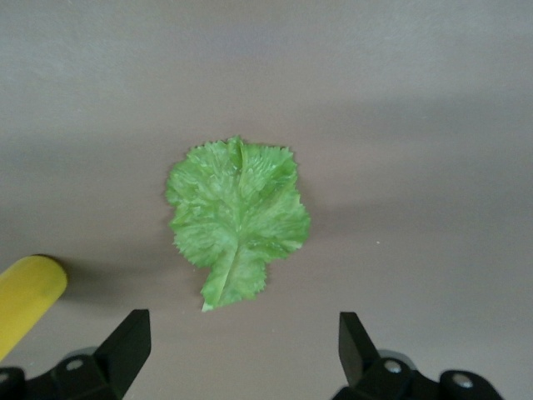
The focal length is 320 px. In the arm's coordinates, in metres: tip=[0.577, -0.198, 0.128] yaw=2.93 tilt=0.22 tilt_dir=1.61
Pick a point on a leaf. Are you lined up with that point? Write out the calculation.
Leaf: pixel (241, 218)
Where the gripper would land: (246, 226)
Gap right in the picture ≈ -0.004 m
Gap up in the picture ≈ 0.007 m
Picture right, in the arm's axes = (cos(yaw), sin(yaw)) = (cos(2.93), sin(2.93)) = (-0.978, 0.210)
Picture up, in the arm's axes = (-sin(yaw), cos(yaw)) = (-0.210, -0.978)
Move = gap right · picture right + gap up · picture up = -0.004 · (-0.978, 0.210) + 0.007 · (-0.210, -0.978) = (0.002, -0.008) m
Target = tip + move = (0.577, -0.198) + (0.002, -0.008) = (0.579, -0.206) m
Distance to move = √(0.002² + (-0.008)²) = 0.008 m
Lined up (within 0.02 m)? 0.008 < 0.02, so yes
